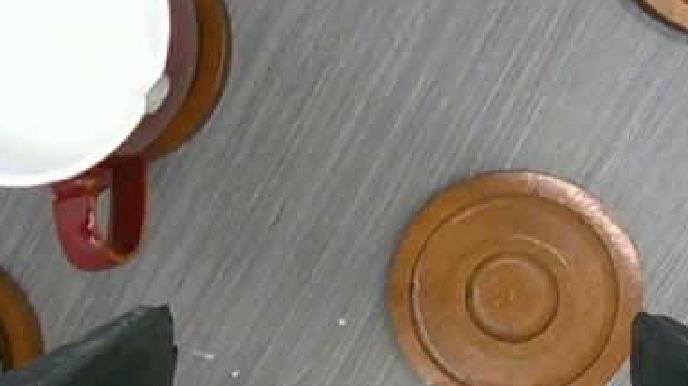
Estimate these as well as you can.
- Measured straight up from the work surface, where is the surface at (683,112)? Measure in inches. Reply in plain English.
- It's 0.0 inches up.
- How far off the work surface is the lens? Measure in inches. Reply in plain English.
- The camera is at 13.5 inches.
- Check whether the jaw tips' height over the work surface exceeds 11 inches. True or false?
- false
